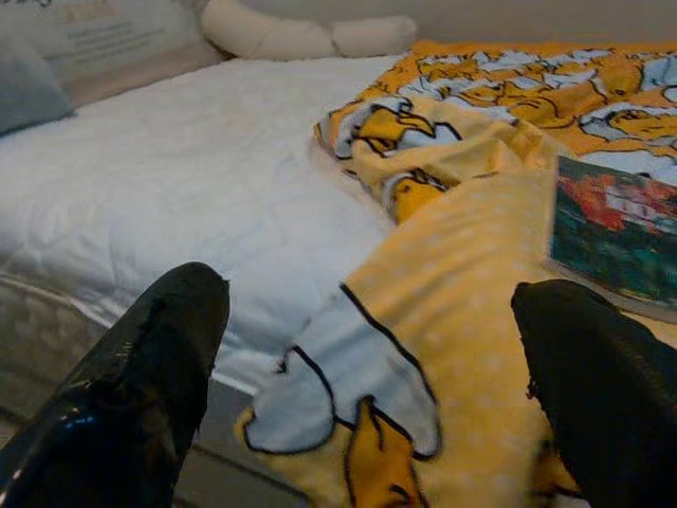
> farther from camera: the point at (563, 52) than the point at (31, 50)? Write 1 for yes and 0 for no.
1
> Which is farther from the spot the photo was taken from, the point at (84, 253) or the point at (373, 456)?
The point at (84, 253).
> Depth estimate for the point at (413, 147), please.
50 cm.
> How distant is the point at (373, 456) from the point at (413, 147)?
33 cm.
